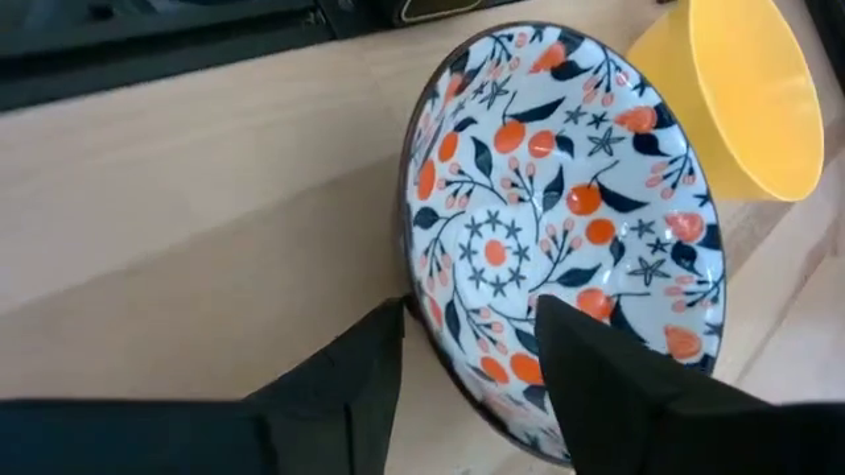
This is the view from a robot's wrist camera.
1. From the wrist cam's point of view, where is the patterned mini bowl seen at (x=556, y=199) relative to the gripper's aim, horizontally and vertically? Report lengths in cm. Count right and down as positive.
(+3.8, -1.4)
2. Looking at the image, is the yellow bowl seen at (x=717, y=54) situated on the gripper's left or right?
right
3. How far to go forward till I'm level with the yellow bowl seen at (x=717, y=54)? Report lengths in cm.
16.6
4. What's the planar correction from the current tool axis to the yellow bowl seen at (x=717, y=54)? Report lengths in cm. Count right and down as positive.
(+15.5, -7.0)
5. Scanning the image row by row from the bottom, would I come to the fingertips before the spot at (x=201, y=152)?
yes
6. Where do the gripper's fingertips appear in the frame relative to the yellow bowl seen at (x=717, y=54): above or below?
below
